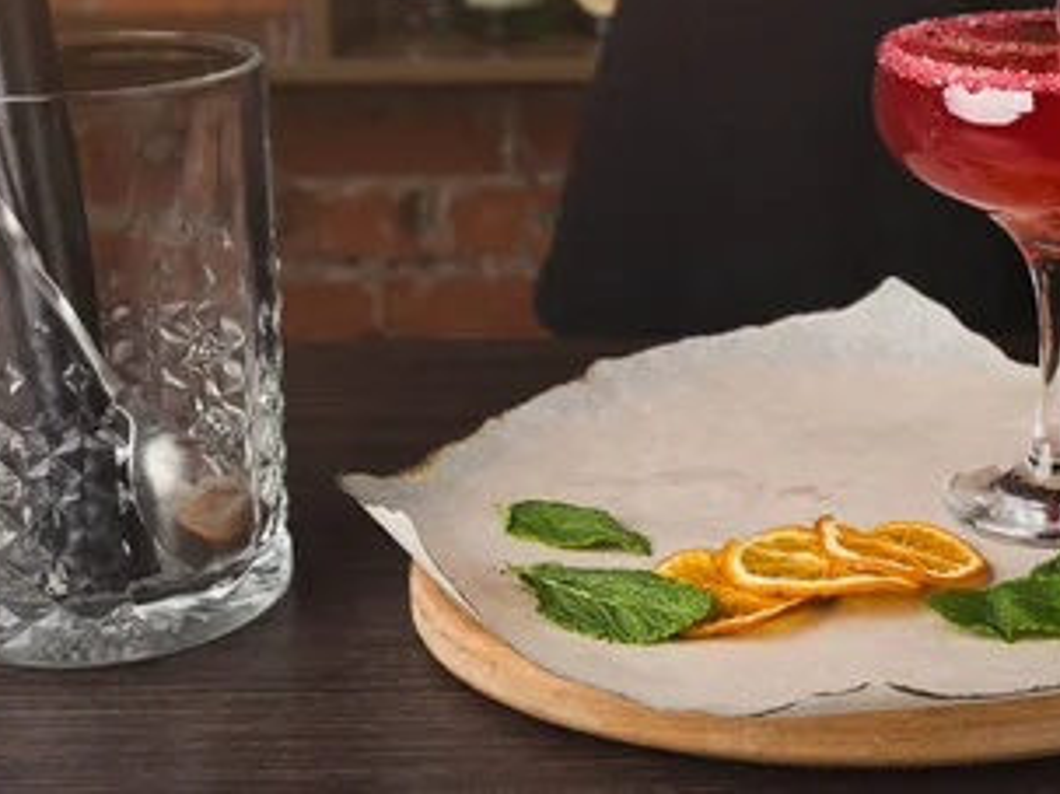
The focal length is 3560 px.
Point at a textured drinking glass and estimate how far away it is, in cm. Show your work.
Position in the image: (159, 337)
Edges: (75, 666), (124, 36)
Size in the image = √((124 − 75)² + (666 − 36)²) = 632 px
Real size ≈ 16.7 cm
Depth = focal length × real size ÷ size in the image = 3560 × 16.7 ÷ 632 = 94.1 cm
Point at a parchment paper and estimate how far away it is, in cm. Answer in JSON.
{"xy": [883, 466], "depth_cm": 104.2}
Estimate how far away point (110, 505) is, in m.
0.93
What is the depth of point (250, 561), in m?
0.95
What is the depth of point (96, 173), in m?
0.94
